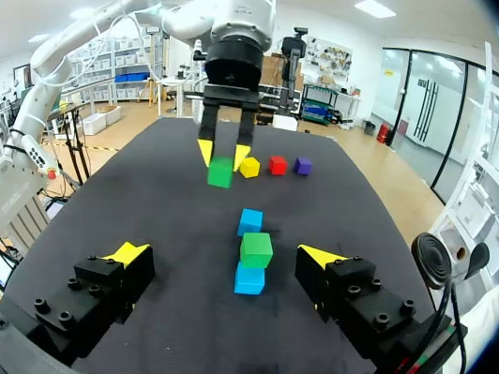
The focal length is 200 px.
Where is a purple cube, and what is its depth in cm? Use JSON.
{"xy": [302, 164], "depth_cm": 43.6}
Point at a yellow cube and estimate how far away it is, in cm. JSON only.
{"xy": [249, 166], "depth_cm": 40.6}
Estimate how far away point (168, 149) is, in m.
0.492
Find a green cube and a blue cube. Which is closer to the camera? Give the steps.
Green cube: at (256, 251), depth ≈ 19.5 cm
Blue cube: at (251, 218), depth ≈ 27.5 cm
Depths: 19.5 < 27.5
Closer: green cube
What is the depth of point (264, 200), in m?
0.361
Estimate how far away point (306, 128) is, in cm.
330.7
